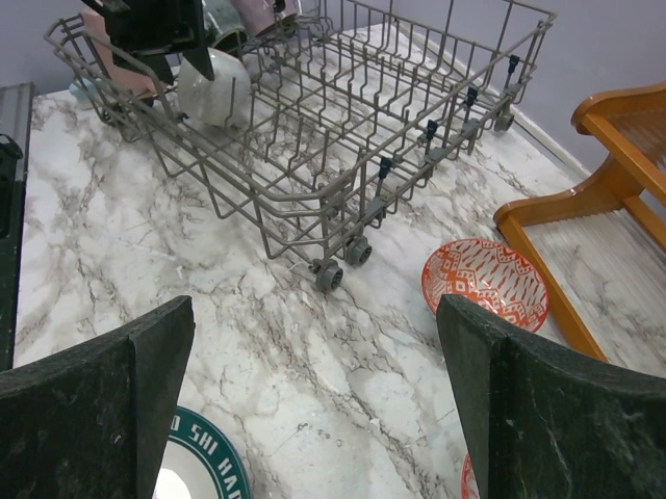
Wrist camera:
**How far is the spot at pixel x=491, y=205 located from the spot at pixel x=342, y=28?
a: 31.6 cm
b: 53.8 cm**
b

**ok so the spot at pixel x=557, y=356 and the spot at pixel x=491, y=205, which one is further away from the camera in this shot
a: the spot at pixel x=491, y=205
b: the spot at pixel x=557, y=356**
a

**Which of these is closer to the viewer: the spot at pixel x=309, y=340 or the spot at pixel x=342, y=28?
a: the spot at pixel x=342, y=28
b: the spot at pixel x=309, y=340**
b

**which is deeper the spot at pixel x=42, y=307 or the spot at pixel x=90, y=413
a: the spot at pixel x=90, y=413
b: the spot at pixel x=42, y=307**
b

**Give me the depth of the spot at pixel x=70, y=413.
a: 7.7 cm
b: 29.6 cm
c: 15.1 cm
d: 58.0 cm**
a

